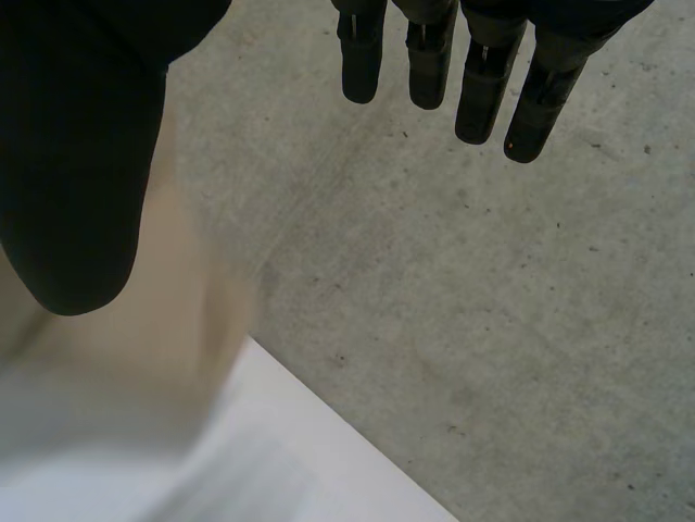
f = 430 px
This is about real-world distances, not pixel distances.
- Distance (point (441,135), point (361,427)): 48cm.
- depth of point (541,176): 62cm.
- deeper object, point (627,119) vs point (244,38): Point (244,38).
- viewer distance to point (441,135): 65cm.
